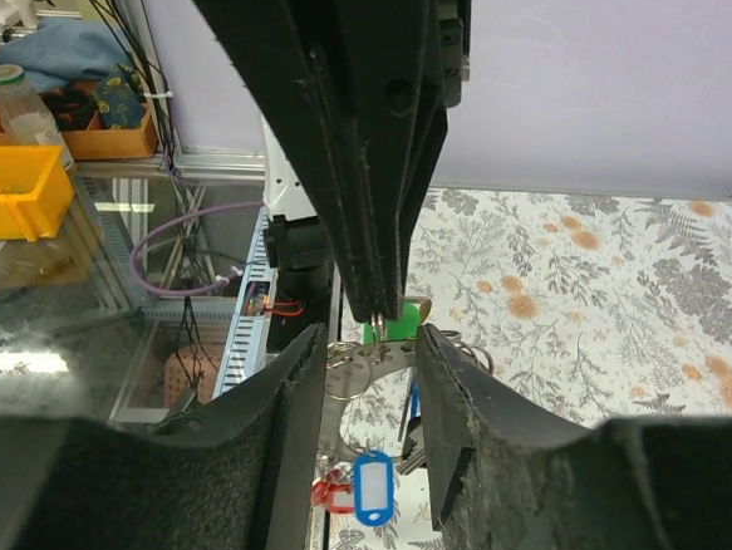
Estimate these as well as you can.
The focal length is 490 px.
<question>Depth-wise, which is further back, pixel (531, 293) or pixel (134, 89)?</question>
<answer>Pixel (134, 89)</answer>
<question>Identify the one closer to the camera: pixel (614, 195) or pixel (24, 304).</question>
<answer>Pixel (24, 304)</answer>
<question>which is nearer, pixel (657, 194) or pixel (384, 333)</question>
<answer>Pixel (384, 333)</answer>
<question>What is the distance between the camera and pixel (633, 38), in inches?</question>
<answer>About 26.9 inches</answer>
